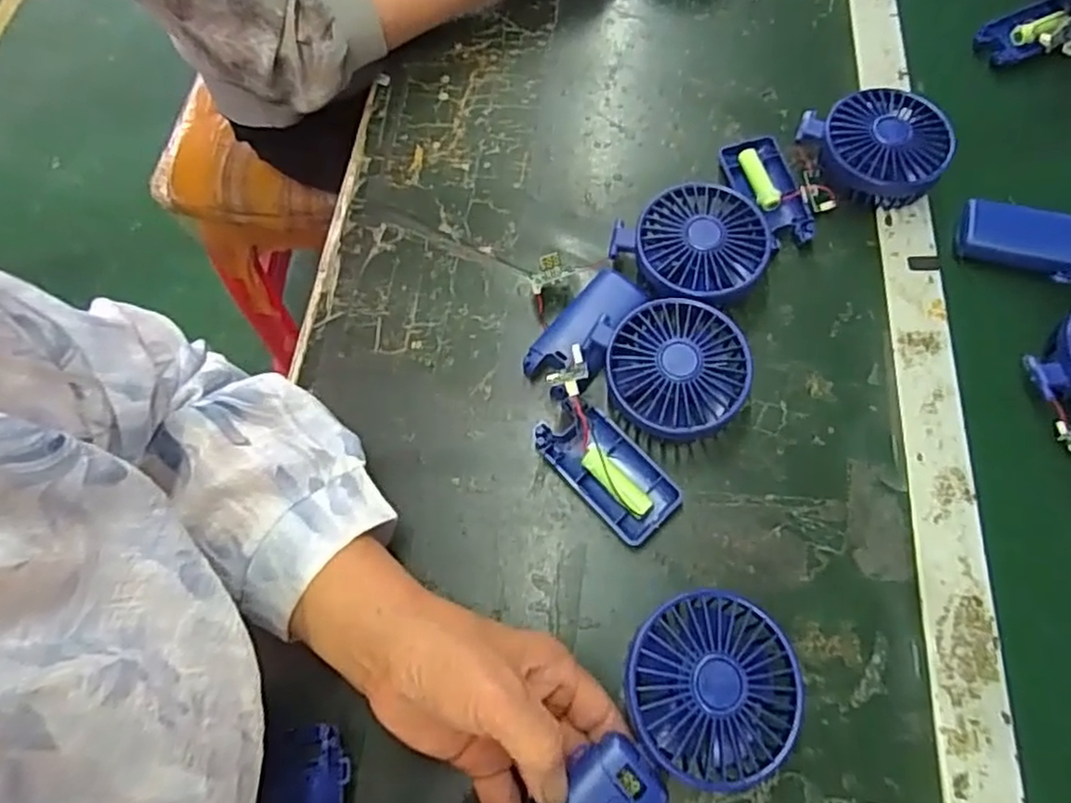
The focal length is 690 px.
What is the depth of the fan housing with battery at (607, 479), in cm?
43.0
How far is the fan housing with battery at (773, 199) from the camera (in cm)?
51.7
